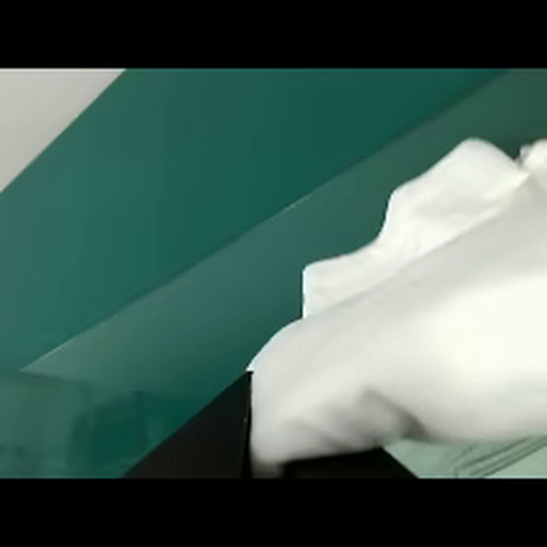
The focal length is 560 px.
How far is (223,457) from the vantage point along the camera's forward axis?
0.371 feet

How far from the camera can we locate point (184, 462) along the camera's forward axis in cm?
10.9

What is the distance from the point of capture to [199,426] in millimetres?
128

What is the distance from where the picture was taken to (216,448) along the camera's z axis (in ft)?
0.381

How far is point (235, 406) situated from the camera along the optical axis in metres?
0.140
